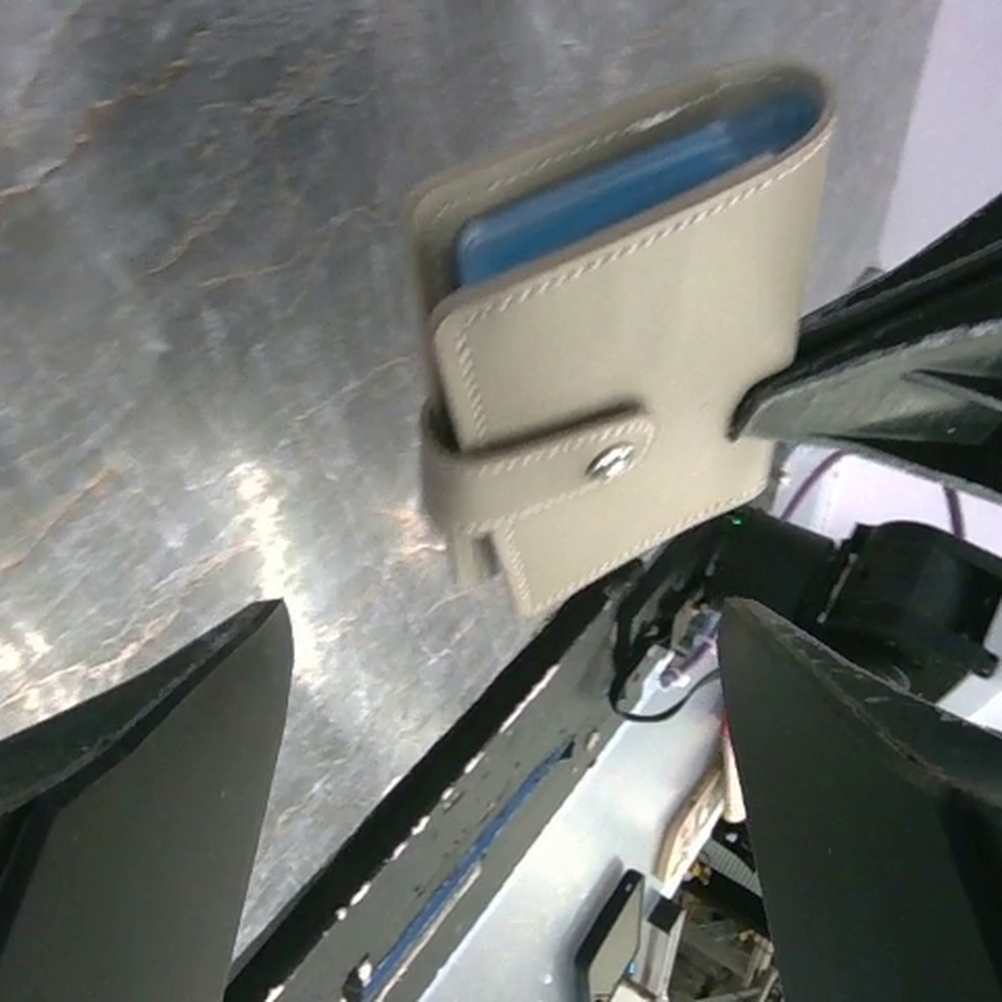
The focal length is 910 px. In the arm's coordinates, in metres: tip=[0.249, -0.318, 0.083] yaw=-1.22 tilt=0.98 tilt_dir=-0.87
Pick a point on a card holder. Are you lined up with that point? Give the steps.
Card holder: pixel (639, 399)
Spot straight below the gripper: (199, 474)
Gap right in the picture ≈ 0.044 m
Gap up in the picture ≈ 0.021 m
Picture right, in the arm's axes = (cos(yaw), sin(yaw)) = (cos(-1.22), sin(-1.22)) = (0.344, -0.939)
Picture up, in the arm's axes = (-sin(yaw), cos(yaw)) = (0.939, 0.344)
Move = gap right × picture right + gap up × picture up = 0.044 × (0.344, -0.939) + 0.021 × (0.939, 0.344) = (0.035, -0.034) m
Target = tip + move = (0.249, -0.318) + (0.035, -0.034) = (0.284, -0.352) m
Length of the move = √(0.035² + (-0.034)²) = 0.049 m
Lined up (within 0.02 m)? 0.049 ≥ 0.02, so no
